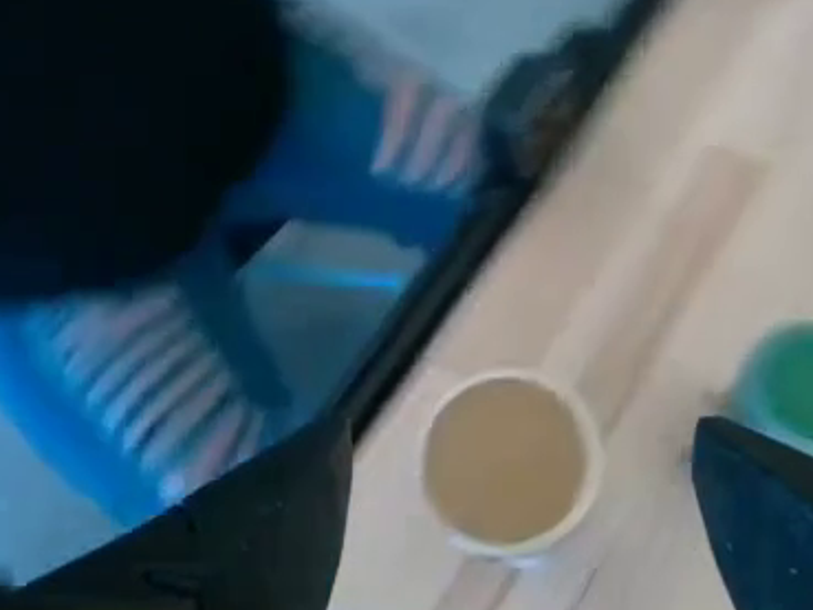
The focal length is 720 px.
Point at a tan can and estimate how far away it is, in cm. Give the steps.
Pixel: (512, 459)
Edge pixels: (419, 464), (606, 464)
Size in the image = 606 − 419 = 187 px
True size ≈ 5.8 cm
Distance = focal length × true size ÷ size in the image = 720 × 5.8 ÷ 187 = 22.3 cm
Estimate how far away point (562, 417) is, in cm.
22.5
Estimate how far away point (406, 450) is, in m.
0.34
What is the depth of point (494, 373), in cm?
23.2
